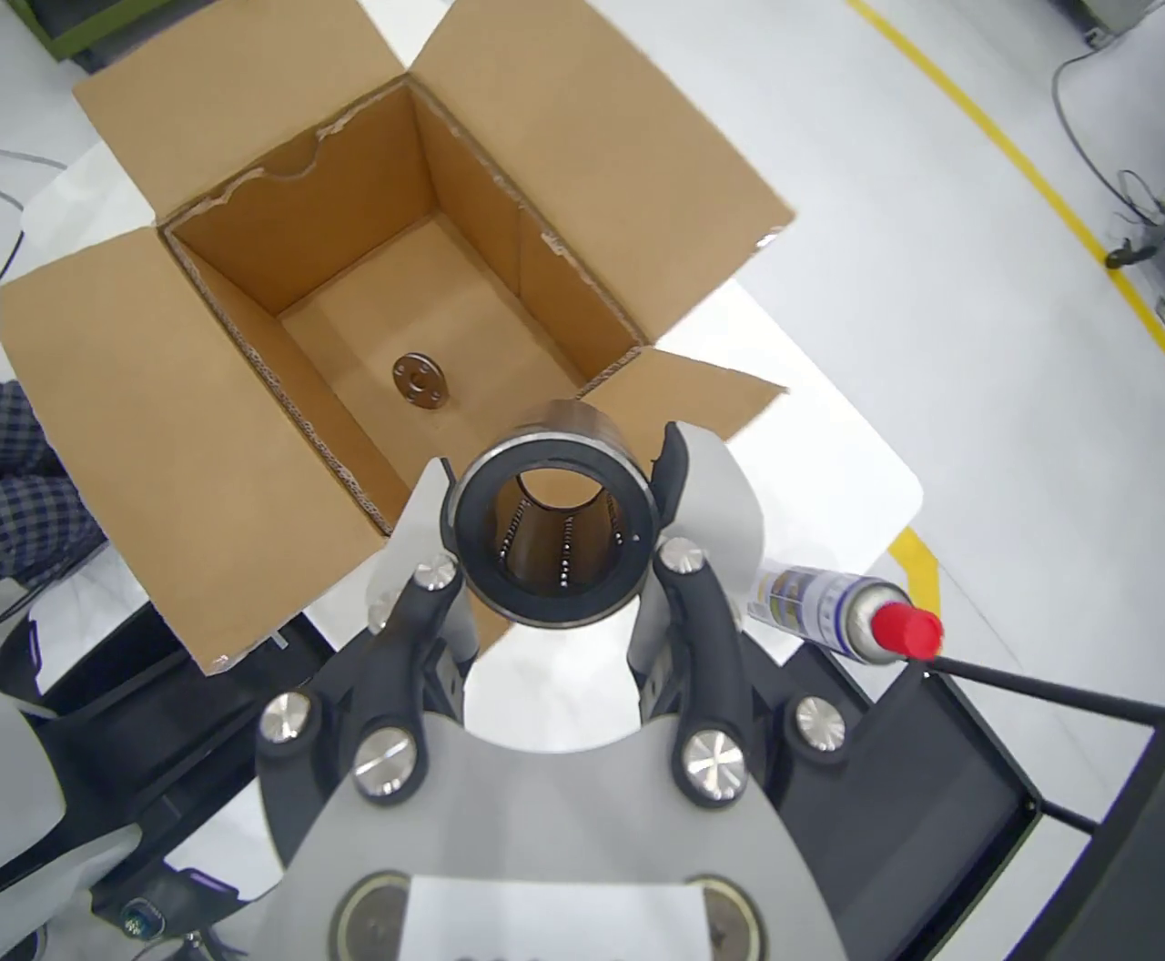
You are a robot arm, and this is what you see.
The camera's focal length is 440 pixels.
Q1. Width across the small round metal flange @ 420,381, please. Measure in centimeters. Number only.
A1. 6.2

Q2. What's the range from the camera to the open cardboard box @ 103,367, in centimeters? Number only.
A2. 26.5

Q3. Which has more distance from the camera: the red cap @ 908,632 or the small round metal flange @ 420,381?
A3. small round metal flange

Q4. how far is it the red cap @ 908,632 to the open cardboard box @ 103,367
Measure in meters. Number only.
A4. 0.554

